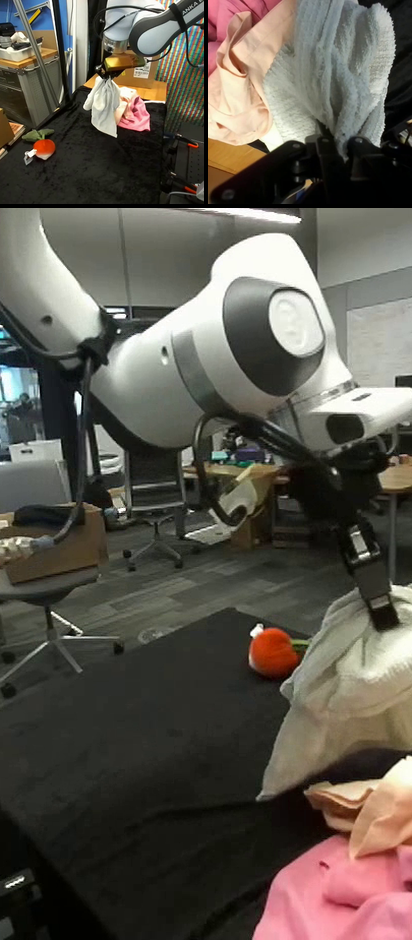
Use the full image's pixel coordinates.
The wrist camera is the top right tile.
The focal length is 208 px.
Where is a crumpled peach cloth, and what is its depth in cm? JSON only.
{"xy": [238, 96], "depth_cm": 28.1}
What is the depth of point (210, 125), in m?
0.319
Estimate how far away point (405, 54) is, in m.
0.363
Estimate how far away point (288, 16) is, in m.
0.258
